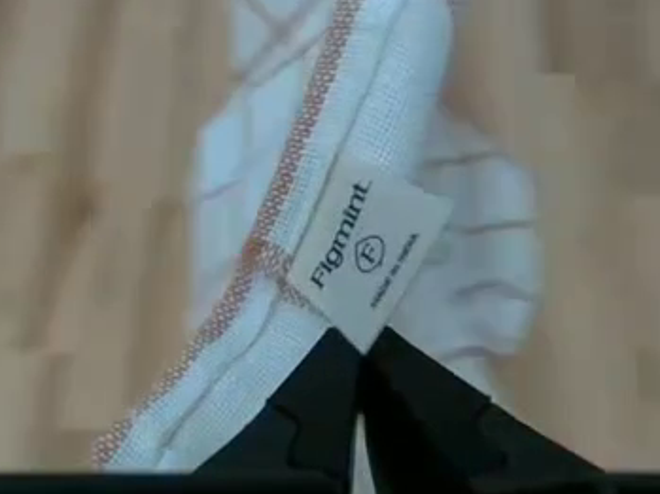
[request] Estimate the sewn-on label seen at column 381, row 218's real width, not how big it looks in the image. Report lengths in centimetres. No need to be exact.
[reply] Somewhere near 2 centimetres.
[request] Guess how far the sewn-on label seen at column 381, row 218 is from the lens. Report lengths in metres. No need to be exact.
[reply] Roughly 0.10 metres from the viewpoint.
